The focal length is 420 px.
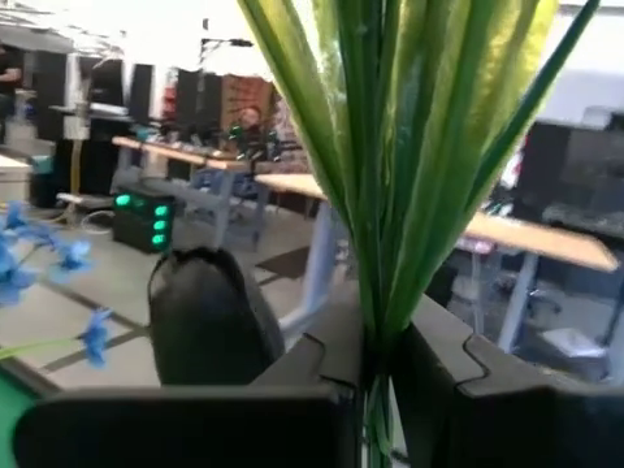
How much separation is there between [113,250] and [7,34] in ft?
8.874

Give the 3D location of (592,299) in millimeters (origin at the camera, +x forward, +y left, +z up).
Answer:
(3319, -2266, -530)

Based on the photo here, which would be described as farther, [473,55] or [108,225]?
[108,225]

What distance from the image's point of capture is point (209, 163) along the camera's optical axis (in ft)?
10.482

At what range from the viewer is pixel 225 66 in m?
4.222

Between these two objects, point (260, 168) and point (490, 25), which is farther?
point (260, 168)

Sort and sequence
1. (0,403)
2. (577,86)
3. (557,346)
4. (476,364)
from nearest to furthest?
1. (476,364)
2. (0,403)
3. (557,346)
4. (577,86)

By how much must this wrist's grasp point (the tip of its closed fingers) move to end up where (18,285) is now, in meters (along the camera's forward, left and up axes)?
(0.157, 0.196, -0.014)

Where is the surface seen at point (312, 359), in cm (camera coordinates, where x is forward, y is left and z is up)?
(6.5, 0.0, -1.9)

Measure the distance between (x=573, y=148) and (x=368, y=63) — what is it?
286.5cm

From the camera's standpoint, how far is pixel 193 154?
3.296 m

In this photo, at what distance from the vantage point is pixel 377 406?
0.086 metres

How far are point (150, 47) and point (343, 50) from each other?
16.043ft

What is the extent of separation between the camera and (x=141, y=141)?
3518mm

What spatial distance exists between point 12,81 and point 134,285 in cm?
287.0

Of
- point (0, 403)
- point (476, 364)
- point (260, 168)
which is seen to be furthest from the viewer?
point (260, 168)

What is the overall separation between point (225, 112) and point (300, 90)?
13.644 ft

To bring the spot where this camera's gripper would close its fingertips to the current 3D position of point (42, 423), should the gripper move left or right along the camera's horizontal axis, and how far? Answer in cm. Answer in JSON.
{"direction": "left", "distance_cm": 3.6}

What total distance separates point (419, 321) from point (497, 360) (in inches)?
0.70

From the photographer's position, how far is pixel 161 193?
336.4 centimetres

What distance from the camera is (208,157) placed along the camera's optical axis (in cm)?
327.5

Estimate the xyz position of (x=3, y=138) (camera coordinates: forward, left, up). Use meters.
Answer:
(4.157, 3.001, 0.930)

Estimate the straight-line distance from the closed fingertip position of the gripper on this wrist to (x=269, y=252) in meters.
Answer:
3.740

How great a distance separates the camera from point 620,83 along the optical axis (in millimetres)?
4178

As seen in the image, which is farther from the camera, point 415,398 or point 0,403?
point 0,403

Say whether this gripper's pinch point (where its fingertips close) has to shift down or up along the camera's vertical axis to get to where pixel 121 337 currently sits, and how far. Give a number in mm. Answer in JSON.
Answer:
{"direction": "down", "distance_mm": 502}

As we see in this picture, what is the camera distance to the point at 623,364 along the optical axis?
2855 millimetres
